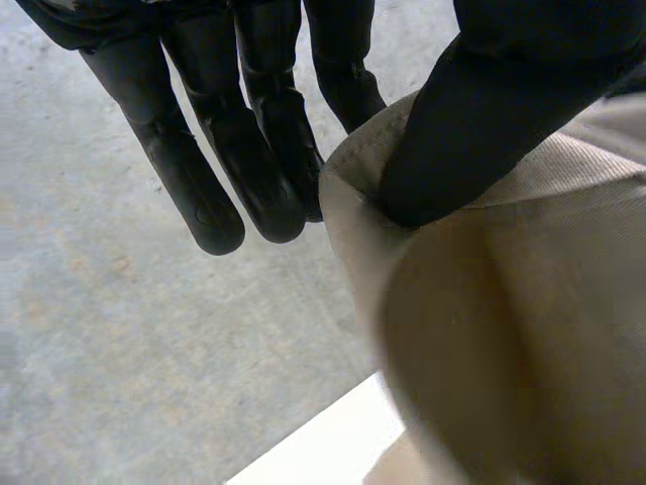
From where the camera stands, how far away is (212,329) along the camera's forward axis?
68.0cm

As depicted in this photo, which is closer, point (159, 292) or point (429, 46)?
point (159, 292)

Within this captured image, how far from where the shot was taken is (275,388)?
70.3 cm

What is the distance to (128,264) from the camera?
2.135ft

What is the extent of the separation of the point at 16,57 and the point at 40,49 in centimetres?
3.7

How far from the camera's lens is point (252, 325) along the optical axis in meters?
0.698

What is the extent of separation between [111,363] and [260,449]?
29.2cm

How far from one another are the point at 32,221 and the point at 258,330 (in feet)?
1.313

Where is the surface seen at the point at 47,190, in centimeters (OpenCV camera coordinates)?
(-43.9, -8.8, 62.5)

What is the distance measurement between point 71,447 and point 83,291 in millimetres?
245

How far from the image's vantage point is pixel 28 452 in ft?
1.985

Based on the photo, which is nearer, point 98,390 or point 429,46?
point 98,390

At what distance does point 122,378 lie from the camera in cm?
64.2

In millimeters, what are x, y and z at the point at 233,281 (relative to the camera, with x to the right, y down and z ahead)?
(-158, 62, 693)

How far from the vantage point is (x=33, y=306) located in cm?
61.4

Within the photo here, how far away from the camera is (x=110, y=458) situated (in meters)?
0.633

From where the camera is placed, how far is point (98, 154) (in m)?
0.646

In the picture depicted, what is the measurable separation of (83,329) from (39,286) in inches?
3.71

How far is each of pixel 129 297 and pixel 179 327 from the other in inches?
3.70

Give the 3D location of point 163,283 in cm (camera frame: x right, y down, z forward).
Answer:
(-27.0, 6.3, 66.3)
